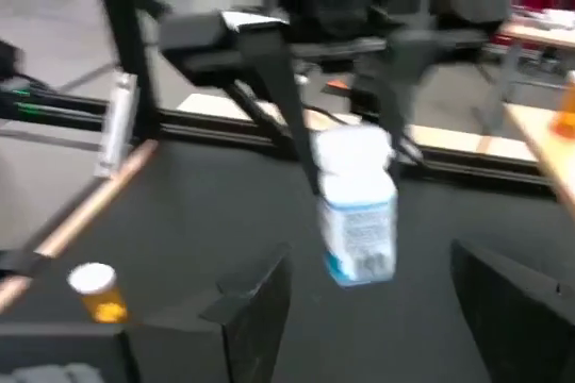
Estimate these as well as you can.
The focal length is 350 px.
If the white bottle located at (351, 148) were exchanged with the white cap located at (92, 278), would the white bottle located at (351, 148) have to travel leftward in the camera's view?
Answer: yes
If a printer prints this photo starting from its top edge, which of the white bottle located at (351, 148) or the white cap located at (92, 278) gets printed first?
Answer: the white bottle
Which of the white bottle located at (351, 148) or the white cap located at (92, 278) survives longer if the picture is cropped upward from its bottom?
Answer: the white bottle
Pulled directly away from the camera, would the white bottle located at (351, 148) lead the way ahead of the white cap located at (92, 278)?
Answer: no
